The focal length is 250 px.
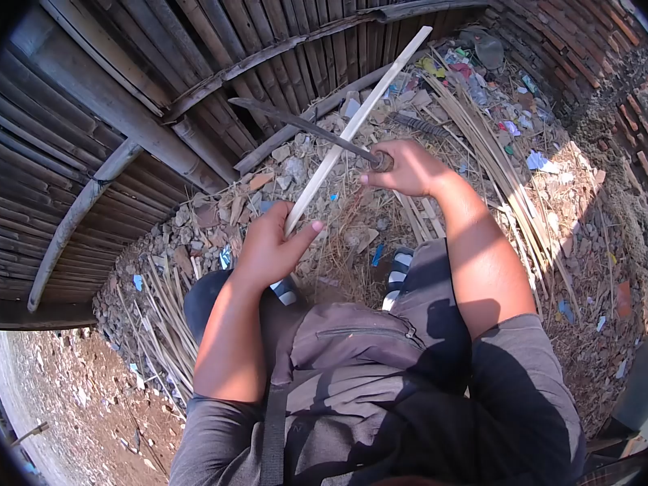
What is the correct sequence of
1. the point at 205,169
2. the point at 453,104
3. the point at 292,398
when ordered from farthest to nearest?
the point at 453,104 > the point at 205,169 > the point at 292,398

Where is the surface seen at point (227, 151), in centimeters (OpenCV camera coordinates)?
(-30.0, -27.9, 69.1)

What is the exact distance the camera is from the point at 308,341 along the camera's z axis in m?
0.319

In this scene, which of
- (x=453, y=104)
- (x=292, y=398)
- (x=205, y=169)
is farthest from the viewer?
(x=453, y=104)

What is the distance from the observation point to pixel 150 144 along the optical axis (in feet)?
1.459

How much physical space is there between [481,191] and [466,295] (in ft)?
1.973

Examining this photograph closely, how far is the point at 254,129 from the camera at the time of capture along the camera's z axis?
0.762m

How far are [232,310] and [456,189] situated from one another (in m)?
0.328

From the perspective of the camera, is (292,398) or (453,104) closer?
(292,398)

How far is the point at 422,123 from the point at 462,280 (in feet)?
2.107

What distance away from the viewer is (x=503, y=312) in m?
0.252

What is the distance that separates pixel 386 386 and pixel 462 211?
0.254 m

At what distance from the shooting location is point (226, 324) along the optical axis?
29.0cm

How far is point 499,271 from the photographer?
253mm

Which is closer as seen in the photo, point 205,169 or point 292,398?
point 292,398

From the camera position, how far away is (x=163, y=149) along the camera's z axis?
48.3cm

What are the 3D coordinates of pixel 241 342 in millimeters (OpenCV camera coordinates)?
(-109, 129, 295)

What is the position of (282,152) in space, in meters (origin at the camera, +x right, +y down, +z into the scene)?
(-0.136, -0.289, 0.758)

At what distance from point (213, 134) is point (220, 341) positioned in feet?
1.859

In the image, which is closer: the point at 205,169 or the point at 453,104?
the point at 205,169

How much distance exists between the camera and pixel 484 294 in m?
0.265

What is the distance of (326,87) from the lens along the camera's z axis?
0.725 metres

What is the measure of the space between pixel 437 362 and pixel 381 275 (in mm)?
437
